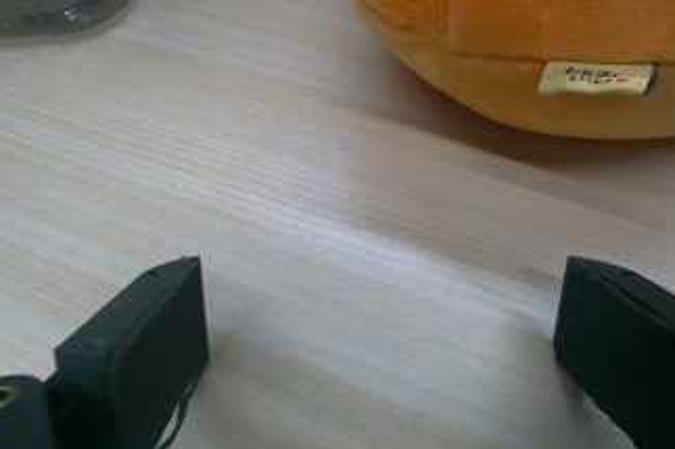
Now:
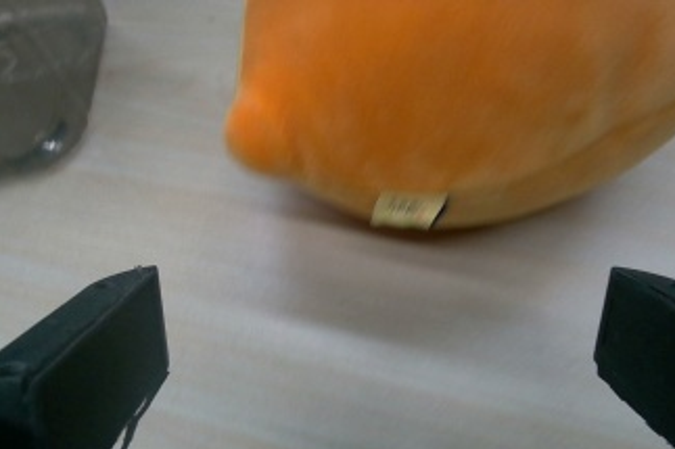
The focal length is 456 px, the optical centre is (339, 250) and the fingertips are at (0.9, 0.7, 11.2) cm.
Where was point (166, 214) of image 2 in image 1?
[225, 96]
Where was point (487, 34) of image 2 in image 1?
out of view
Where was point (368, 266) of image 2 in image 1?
[478, 184]
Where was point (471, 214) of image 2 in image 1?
[656, 115]
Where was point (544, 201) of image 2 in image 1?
out of view
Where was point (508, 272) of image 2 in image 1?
[659, 211]
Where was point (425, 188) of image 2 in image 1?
[622, 56]
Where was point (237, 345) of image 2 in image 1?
[308, 254]
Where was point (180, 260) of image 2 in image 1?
[240, 149]
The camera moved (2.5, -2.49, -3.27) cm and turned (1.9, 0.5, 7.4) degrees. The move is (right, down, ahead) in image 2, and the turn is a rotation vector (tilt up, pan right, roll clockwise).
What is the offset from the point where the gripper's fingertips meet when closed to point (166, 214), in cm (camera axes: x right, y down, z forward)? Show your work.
In image 1: (225, 96)
Lens distortion: small
Corrected for the turn = (225, 96) rotated by (-1.9, -0.5, -7.4) degrees = (204, 128)
Disparity in y = 128 - 214 = -86 px
Pixels from centre = 128 - 250 = -122 px
Depth = (focal length * move down - pixels from centre * move ahead) / disparity = (456 * (-2.49) - (-122) * (-3.27)) / (-86) = (-1135.44 - 398.94) / (-86) = -1534.38 / (-86) = 17.8 cm
Right of the camera = (x - centre x) * depth / focal length = (166 - 339) * 17.8 / 456 = -6.8 cm
Down from the camera = (y - centre y) * depth / focal length = (214 - 250) * 17.8 / 456 = -1.4 cm
From the fingertips = (right, down, depth) - fingertips = (-6.8, -1.4, 17.8) - (0.9, 0.7, 11.2) = (-7.7, -2.1, 6.6) cm
Is that point where the fingertips would close? no
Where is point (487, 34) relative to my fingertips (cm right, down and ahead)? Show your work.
In image 1: out of view, so can't triangulate
Depth by eye ≈ 9.6 cm
Right of the camera = (x - centre x) * depth / focal length = (487 - 339) * 9.6 / 456 = 3.1 cm
Down from the camera = (y - centre y) * depth / focal length = (34 - 250) * 9.6 / 456 = -4.5 cm
From the fingertips = (right, down, depth) - fingertips = (3.1, -4.5, 9.6) - (0.9, 0.7, 11.2) = (2.2, -5.2, -1.6) cm
Is that point where the fingertips would close? no
